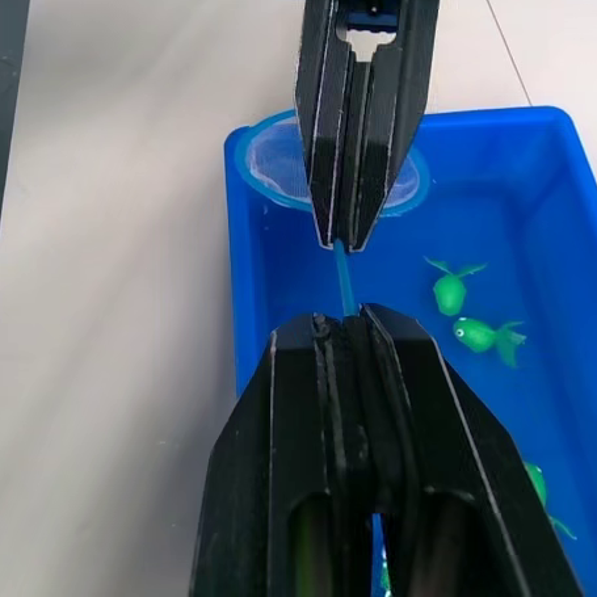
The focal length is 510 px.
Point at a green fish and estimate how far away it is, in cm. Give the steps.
Pixel: (450, 291)
Edge pixels: (450, 316), (454, 272)
Span in the image = √((454 − 450)² + (316 − 272)²) = 44 px
Actual span ≈ 2.4 cm
Depth = focal length × actual span ÷ span in the image = 510 × 2.4 ÷ 44 = 27.8 cm
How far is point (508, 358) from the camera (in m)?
0.265
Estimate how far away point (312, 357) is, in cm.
7.1
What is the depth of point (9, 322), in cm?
29.0
